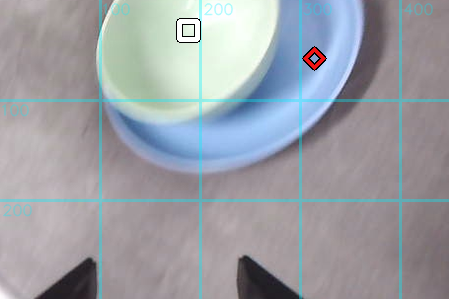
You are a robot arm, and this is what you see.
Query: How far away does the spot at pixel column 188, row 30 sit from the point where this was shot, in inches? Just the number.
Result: 14.5
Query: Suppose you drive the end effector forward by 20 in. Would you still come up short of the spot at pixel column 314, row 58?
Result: nope
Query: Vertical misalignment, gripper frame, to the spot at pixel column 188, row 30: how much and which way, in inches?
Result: up: 1.7
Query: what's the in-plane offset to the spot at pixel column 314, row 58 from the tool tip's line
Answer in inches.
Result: right: 4.2 and up: 1.1
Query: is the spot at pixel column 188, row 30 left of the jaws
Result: nope
